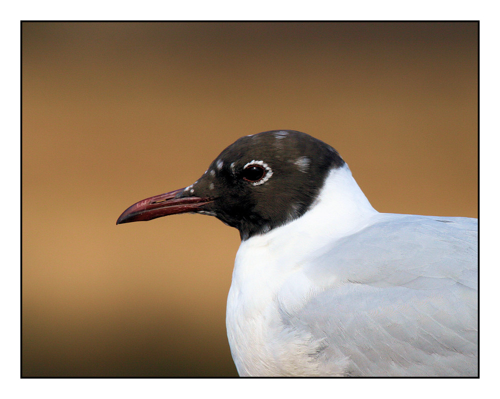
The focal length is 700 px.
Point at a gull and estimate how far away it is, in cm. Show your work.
Location: (331, 268)
Edges: (194, 182), (476, 355)
Size in the image = sqrt((476 - 194)**2 + (355 - 182)**2) = 331 px
Real size ~ 13.2 cm
Depth = focal length * real size / size in the image = 700 * 13.2 / 331 = 27.9 cm
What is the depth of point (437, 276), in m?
0.265
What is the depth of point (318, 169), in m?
0.289
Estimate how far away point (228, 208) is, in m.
0.300
